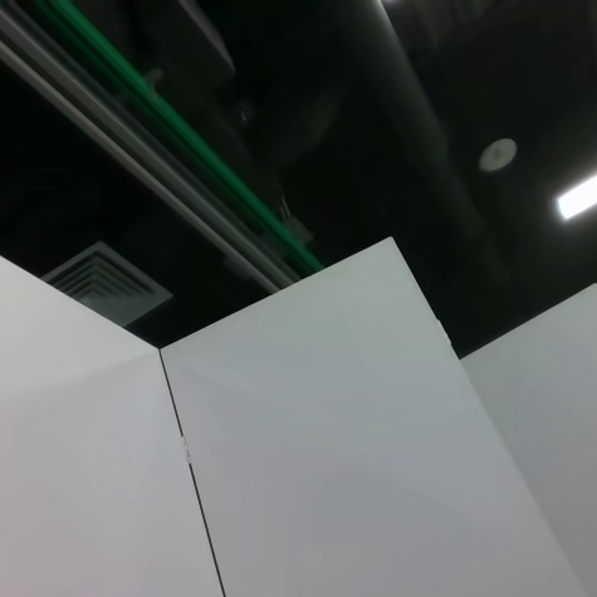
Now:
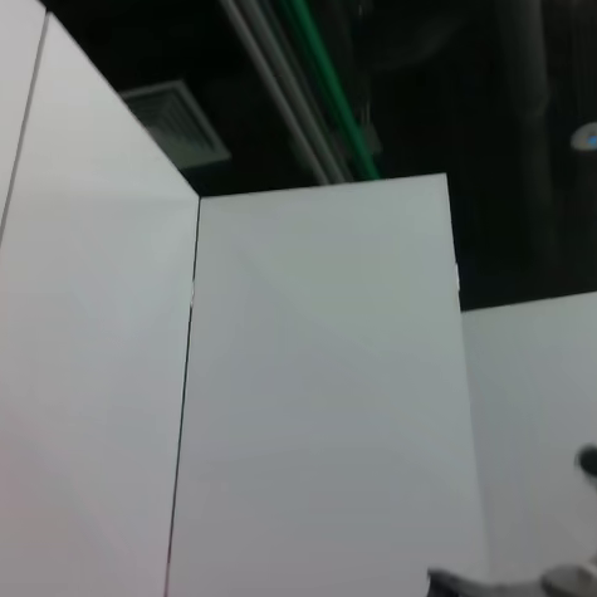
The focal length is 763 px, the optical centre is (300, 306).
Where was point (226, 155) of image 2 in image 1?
[168, 295]
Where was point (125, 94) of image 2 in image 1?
[50, 276]
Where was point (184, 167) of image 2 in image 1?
[131, 323]
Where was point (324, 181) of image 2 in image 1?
[273, 287]
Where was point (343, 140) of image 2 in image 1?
[273, 240]
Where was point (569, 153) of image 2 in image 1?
[483, 178]
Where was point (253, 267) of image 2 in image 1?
[237, 397]
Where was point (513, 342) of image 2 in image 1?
[516, 372]
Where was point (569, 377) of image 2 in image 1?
[585, 386]
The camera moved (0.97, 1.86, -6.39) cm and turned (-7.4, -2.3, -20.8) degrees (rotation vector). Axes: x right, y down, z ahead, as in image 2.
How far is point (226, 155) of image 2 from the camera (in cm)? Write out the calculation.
Match in image 1: (168, 295)
Lens distortion: small
With the camera's turn undone = (168, 295) rotated by (7.4, 2.3, 20.8) degrees = (228, 157)
Shift in x = 228 - 226 = 2 px, too small to triangulate
Depth by eye ≈ 332.2 cm
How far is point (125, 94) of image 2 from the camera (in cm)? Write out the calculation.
Match in image 1: (50, 276)
Lens distortion: small
With the camera's turn undone = (50, 276) rotated by (7.4, 2.3, 20.8) degrees = (123, 97)
Shift in y = 97 - 94 = 3 px, too small to triangulate
Depth by eye ≈ 298.5 cm
